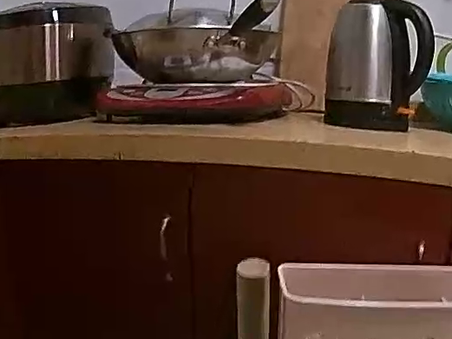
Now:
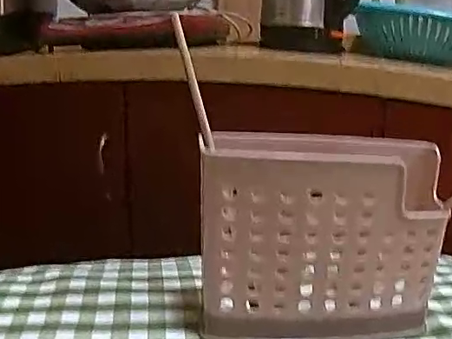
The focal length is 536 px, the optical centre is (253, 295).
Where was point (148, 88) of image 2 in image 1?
[212, 171]
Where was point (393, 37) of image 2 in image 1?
out of view
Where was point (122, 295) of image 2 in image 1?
out of view
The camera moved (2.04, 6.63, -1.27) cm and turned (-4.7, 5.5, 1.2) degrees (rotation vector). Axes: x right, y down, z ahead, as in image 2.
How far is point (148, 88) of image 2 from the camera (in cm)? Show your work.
In image 1: (212, 171)
Lens distortion: too large to triangulate
Depth by eye ≈ 70.9 cm
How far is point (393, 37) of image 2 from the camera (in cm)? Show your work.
In image 1: out of view, so can't triangulate
Depth by eye ≈ 89.7 cm
